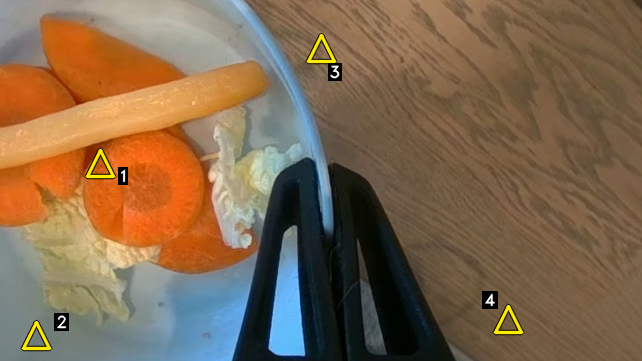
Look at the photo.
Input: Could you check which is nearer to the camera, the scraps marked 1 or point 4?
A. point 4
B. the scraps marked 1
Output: B
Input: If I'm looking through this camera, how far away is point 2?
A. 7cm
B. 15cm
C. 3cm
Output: B
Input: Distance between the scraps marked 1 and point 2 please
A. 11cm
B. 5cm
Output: B
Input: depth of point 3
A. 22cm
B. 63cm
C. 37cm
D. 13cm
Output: B
